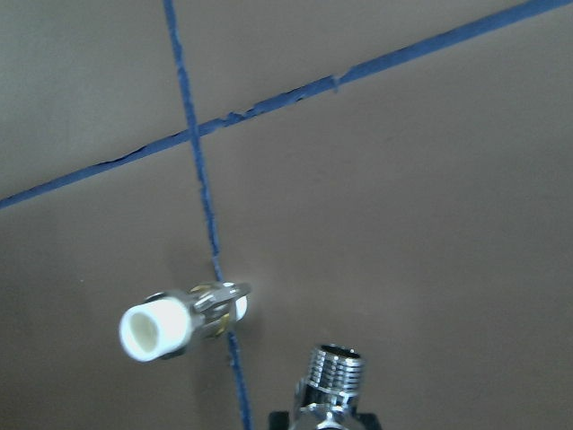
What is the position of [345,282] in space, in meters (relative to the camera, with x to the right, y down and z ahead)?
(0.041, 0.047, 0.292)

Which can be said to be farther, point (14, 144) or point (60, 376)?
point (14, 144)

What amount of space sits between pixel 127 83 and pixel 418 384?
343mm

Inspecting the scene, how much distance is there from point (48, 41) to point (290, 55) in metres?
0.276

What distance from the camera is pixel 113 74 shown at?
1.263 ft

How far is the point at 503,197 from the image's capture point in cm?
25.3

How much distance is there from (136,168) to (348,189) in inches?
7.71

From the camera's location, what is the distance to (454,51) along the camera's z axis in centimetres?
26.5

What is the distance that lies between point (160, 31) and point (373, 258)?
267mm

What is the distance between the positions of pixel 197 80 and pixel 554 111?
259mm

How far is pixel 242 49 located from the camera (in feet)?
1.081

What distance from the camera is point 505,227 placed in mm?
252

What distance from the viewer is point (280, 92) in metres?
0.315

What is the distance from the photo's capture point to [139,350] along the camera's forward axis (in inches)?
9.57

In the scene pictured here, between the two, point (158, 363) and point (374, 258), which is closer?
point (374, 258)

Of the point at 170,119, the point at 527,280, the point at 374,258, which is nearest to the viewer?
the point at 527,280

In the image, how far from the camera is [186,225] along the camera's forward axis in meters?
0.348

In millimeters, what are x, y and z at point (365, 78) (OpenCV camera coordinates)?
(55, -95, 289)

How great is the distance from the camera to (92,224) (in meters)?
0.392

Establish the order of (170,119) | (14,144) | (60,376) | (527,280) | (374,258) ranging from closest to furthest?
(527,280)
(374,258)
(170,119)
(60,376)
(14,144)

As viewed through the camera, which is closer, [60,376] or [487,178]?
[487,178]

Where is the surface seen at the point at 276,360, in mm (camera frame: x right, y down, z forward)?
(-8, 109, 313)

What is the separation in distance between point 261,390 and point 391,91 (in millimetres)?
238
